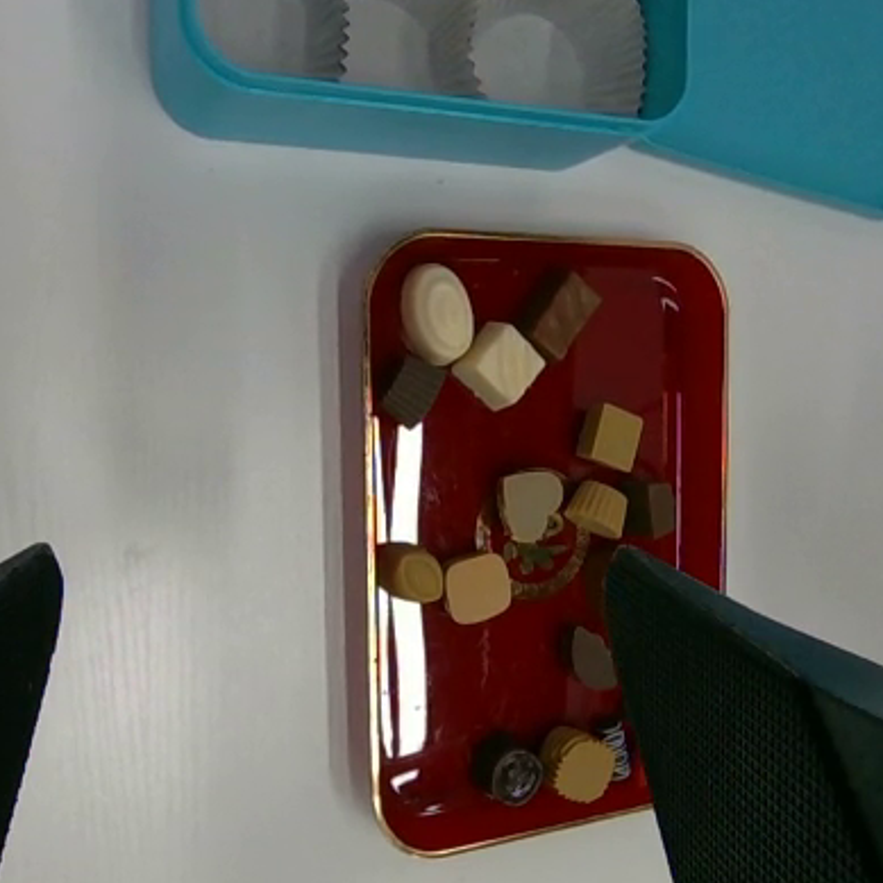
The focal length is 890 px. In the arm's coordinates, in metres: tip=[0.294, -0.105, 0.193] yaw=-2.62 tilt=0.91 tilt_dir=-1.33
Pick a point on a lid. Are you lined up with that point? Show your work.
Lid: at (820, 17)
Going straight down, the gripper lands at: (160, 507)
Offset right in the picture ≈ 0.300 m
Offset up in the picture ≈ 0.223 m
Picture right, in the arm's axes = (cos(yaw), sin(yaw)) = (cos(-2.62), sin(-2.62)) = (-0.867, -0.498)
Picture up, in the arm's axes = (-sin(yaw), cos(yaw)) = (0.498, -0.867)
Move = offset right × picture right + offset up × picture up = 0.300 × (-0.867, -0.498) + 0.223 × (0.498, -0.867) = (-0.149, -0.343) m
Target = tip + move = (0.294, -0.105) + (-0.149, -0.343) = (0.145, -0.448) m
Length of the move = √((-0.149)² + (-0.343)²) = 0.374 m
Lined up (within 0.02 m)? 0.374 ≥ 0.02, so no
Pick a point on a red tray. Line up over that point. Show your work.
Red tray: at (452, 684)
Going straight down, the gripper lands at: (160, 507)
Offset right in the picture ≈ 0.117 m
Offset up in the picture ≈ -0.073 m
Picture right, in the arm's axes = (cos(yaw), sin(yaw)) = (cos(-2.62), sin(-2.62)) = (-0.867, -0.498)
Picture up, in the arm's axes = (-sin(yaw), cos(yaw)) = (0.498, -0.867)
Move = offset right × picture right + offset up × picture up = 0.117 × (-0.867, -0.498) + (-0.073) × (0.498, -0.867) = (-0.138, 0.005) m
Target = tip + move = (0.294, -0.105) + (-0.138, 0.005) = (0.156, -0.100) m
Length of the move = √((-0.138)² + 0.005²) = 0.138 m
Lined up to begin with (within 0.02 m)? 0.138 ≥ 0.02, so no
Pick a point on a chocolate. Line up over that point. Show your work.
Chocolate: at (564, 305)
Going straight down, the gripper lands at: (160, 507)
Offset right in the picture ≈ 0.154 m
Offset up in the picture ≈ 0.079 m
Picture right, in the arm's axes = (cos(yaw), sin(yaw)) = (cos(-2.62), sin(-2.62)) = (-0.867, -0.498)
Picture up, in the arm's axes = (-sin(yaw), cos(yaw)) = (0.498, -0.867)
Move = offset right × picture right + offset up × picture up = 0.154 × (-0.867, -0.498) + 0.079 × (0.498, -0.867) = (-0.094, -0.145) m
Target = tip + move = (0.294, -0.105) + (-0.094, -0.145) = (0.200, -0.250) m
Length of the move = √((-0.094)² + (-0.145)²) = 0.173 m
Lined up to begin with (within 0.02 m)? 0.173 ≥ 0.02, so no
